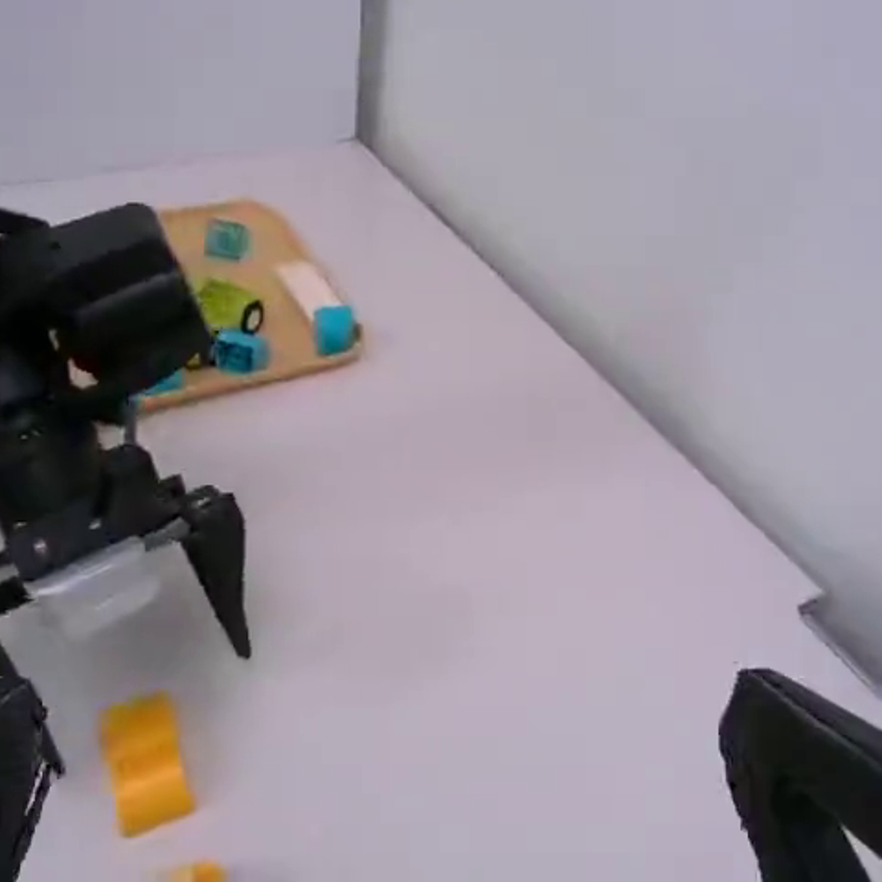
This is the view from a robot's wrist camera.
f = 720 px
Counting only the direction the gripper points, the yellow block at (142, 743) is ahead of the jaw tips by 6.7 inches.
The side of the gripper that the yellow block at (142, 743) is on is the left.
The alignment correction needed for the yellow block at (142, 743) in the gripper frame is 4.5 inches left and 7.7 inches down.
